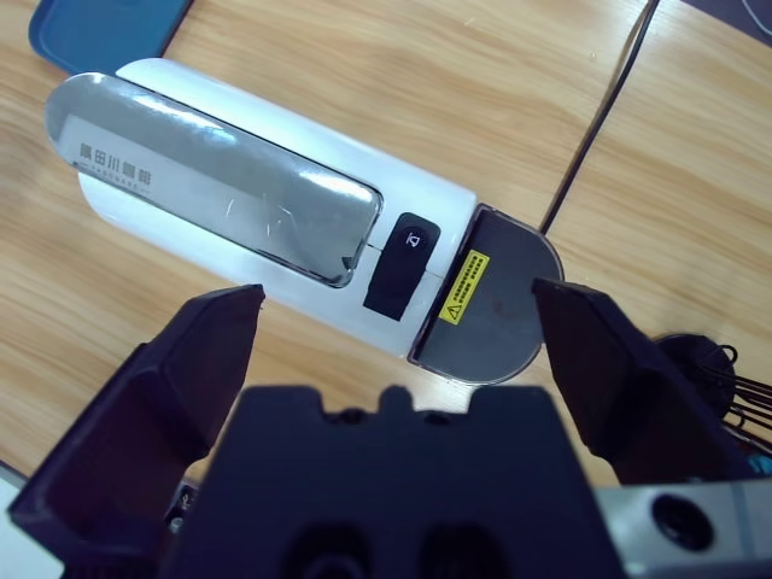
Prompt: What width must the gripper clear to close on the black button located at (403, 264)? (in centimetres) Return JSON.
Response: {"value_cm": 2.1}

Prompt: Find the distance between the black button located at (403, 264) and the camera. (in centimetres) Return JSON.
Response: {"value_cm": 16.2}

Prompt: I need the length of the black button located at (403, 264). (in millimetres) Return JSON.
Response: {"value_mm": 48}

